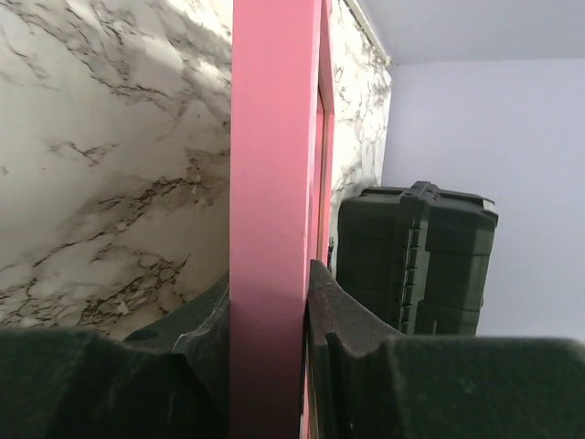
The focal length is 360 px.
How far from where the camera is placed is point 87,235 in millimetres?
174

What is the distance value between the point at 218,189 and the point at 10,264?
138 mm

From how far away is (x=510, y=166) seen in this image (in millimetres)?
693

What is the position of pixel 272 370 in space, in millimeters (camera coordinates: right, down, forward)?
(-6, 41, 99)

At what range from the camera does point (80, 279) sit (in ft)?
0.572

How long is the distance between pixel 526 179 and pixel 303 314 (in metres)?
0.744

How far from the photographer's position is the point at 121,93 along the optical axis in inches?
7.13

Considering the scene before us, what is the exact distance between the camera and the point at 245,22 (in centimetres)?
8.5

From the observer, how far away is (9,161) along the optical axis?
140mm

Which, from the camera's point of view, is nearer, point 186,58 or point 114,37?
point 114,37

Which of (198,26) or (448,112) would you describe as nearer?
(198,26)

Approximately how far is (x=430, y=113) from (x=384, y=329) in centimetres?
76.0

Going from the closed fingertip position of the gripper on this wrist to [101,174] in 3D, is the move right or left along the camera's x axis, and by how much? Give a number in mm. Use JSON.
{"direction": "left", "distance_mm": 90}

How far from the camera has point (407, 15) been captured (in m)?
0.532

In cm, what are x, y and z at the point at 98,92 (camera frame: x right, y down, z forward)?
(-9.4, -6.3, 17.0)

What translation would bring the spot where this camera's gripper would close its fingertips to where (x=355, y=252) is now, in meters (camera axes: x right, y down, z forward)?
(0.095, 0.024, 0.381)

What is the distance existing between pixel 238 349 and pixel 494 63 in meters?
0.788

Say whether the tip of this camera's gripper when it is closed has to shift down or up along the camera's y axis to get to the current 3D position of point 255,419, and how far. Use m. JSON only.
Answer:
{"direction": "down", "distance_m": 0.037}

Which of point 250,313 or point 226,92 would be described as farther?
point 226,92

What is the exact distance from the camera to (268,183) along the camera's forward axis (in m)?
0.091

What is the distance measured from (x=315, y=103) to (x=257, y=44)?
2.0 cm

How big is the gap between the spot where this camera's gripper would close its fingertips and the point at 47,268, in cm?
10.5

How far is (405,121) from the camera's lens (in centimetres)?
76.7

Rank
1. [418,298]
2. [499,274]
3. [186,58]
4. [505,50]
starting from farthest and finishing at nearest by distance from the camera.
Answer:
[499,274] → [505,50] → [418,298] → [186,58]

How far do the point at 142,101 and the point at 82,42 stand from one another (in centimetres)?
3.9

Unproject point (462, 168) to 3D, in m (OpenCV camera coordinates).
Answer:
(0.343, -0.113, 0.731)

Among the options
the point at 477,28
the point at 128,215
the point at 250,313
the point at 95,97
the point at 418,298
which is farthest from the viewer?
the point at 477,28
